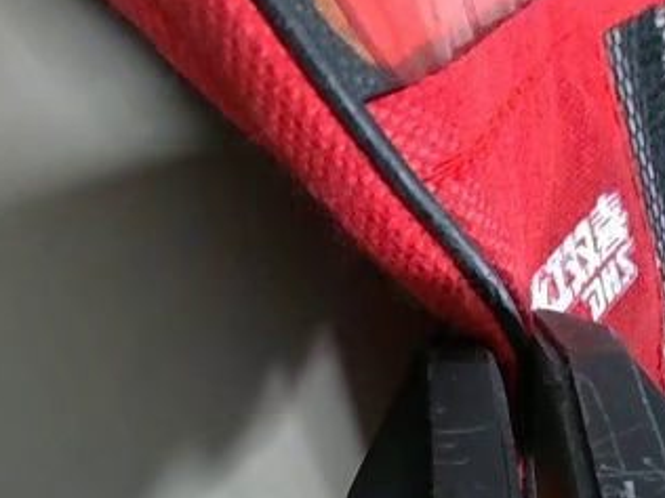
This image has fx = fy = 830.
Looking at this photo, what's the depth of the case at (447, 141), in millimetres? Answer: 95 mm.
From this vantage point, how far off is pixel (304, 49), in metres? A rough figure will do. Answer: 0.07 m.
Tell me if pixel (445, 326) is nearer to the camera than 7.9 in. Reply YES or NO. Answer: YES.
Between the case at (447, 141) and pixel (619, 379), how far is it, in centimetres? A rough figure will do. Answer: 3 cm.
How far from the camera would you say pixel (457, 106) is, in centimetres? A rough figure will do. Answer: 10 cm.
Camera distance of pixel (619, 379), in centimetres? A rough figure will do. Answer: 8 cm.
